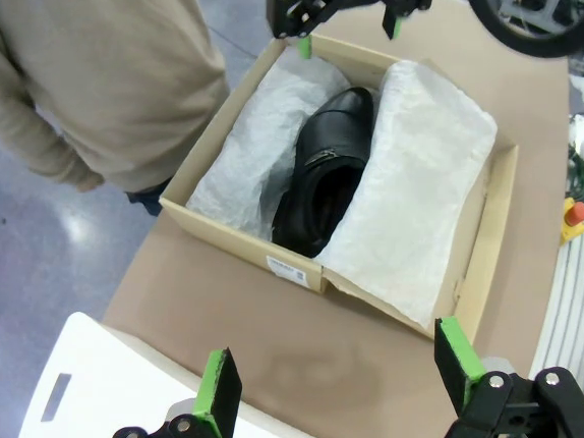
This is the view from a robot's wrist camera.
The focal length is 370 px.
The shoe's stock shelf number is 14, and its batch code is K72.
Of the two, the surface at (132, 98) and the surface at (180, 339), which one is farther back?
the surface at (132, 98)

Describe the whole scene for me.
An open cardboard box sits on a brown surface, with a black shoe lying between pieces of white paper inside it. A person in a beige top stands to the left on a grey floor. Black gripper parts with green pads show at the edges of the view.

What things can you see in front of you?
I can see a black shoe, white wrapping paper, an open cardboard box, a brown tabletop, a white panel-like object and part of a person.

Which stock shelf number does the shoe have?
The shoe's stock shelf number is 14.

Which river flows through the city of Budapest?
The Danube

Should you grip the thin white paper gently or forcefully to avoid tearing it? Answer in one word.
Gently

